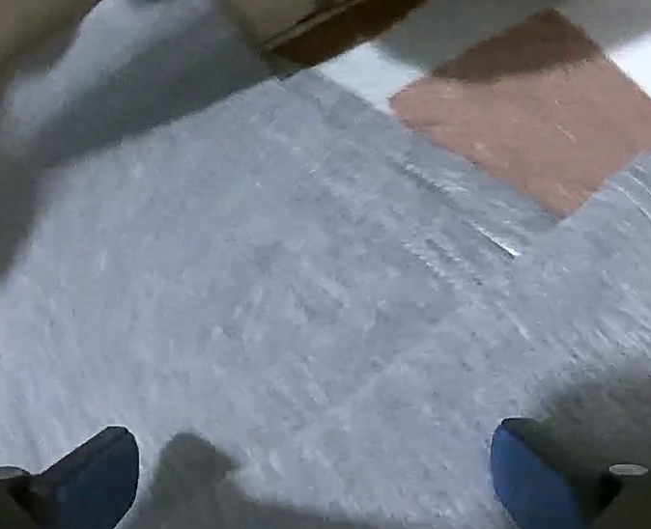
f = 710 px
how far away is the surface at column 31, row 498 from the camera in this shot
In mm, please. 90
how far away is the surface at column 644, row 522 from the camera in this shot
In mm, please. 77
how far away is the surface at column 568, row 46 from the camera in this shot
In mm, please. 199
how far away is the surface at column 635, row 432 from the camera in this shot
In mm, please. 140
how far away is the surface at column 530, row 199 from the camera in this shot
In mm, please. 174
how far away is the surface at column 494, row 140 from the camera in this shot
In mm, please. 185
